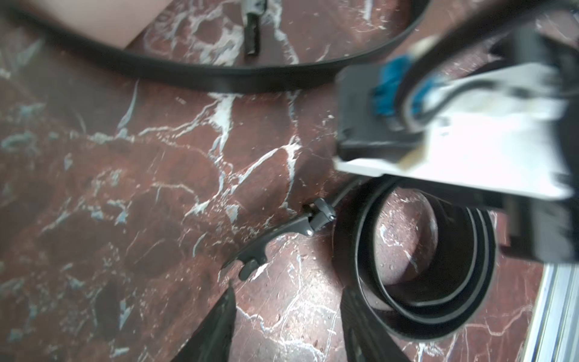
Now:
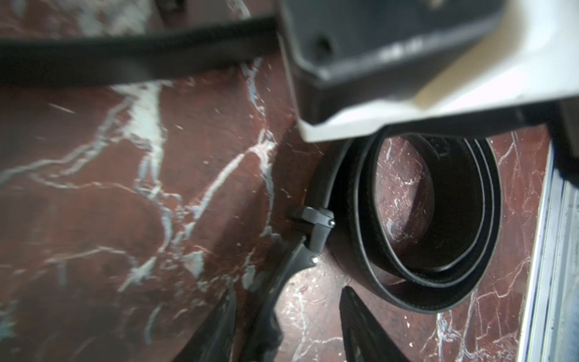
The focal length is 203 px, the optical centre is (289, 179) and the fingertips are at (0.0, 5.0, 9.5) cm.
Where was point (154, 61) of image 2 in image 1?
[235, 82]
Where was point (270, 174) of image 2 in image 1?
[293, 166]
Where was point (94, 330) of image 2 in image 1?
[166, 235]
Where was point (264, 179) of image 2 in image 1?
[288, 168]
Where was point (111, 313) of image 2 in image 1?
[177, 228]
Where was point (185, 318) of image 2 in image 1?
[219, 248]
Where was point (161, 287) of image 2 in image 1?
[209, 222]
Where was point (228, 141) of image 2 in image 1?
[269, 138]
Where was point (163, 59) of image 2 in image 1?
[240, 82]
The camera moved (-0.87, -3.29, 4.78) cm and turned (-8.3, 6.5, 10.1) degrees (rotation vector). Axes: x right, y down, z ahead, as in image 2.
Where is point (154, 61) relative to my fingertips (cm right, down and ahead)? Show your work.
In image 1: (235, 82)
Lens distortion: small, but non-square pixels can throw off triangulation
Estimated depth ≈ 9.3 cm
Right of the camera ≈ -6.2 cm
Down from the camera ≈ -5.1 cm
Offset = (right, down, depth) - fingertips = (-6.2, -5.1, 9.3) - (0.0, 5.0, 9.5) = (-6.2, -10.1, -0.2) cm
Would closing now pinch that exact spot? no
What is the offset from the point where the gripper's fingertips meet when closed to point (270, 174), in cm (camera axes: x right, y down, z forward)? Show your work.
In image 1: (293, 166)
Lens distortion: small
With the camera's turn undone = (293, 166) rotated by (8.3, -6.5, -10.1) degrees = (265, 138)
Parallax in y = 138 - 174 = -36 px
Pixels from centre = 138 - 179 = -41 px
Depth = (focal length · move down - pixels from centre · move ahead) / parallax = (203 · (-3.29) - (-41) · 4.78) / (-36) = (-667.87 - (-195.98)) / (-36) = -471.89 / (-36) = 13.1 cm
Right of the camera = (x - centre x) · depth / focal length = (270 - 289) · 13.1 / 203 = -1.2 cm
Down from the camera = (y - centre y) · depth / focal length = (174 - 179) · 13.1 / 203 = -0.3 cm
Offset = (right, down, depth) - fingertips = (-1.2, -0.3, 13.1) - (0.0, 5.0, 9.5) = (-1.2, -5.3, 3.6) cm
Would closing now pinch that exact spot? no
